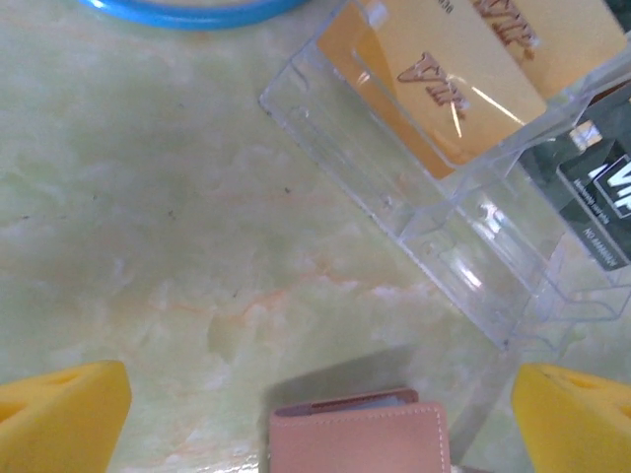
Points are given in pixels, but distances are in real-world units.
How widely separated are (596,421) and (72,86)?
190 millimetres

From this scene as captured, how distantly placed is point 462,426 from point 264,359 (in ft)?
0.402

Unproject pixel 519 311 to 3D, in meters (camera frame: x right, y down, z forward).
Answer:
(0.126, 0.047, 0.238)

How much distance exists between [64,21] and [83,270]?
3.90 inches

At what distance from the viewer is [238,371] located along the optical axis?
0.166 meters

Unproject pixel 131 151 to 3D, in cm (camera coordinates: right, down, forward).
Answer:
(-7.5, -3.5, 15.8)

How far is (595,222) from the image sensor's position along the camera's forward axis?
0.186 meters

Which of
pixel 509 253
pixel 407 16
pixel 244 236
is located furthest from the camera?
pixel 509 253

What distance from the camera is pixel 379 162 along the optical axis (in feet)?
0.675

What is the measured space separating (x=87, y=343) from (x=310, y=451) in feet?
0.320

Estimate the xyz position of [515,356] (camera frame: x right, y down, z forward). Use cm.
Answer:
(12.1, 7.3, 23.3)

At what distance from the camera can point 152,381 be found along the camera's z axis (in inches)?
6.00

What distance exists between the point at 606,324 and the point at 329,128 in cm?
24.4

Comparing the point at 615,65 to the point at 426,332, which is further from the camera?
the point at 426,332

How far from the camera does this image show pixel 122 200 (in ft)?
0.507

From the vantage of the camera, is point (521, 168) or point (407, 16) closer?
point (407, 16)

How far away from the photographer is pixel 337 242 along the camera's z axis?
19.2 cm

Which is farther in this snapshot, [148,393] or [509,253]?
[509,253]

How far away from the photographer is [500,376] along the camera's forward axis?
0.227 meters

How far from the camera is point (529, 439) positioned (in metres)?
0.088

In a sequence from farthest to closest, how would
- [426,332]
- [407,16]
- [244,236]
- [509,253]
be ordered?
[509,253], [426,332], [244,236], [407,16]

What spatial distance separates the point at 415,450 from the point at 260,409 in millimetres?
69

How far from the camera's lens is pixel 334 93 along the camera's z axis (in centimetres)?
19.8
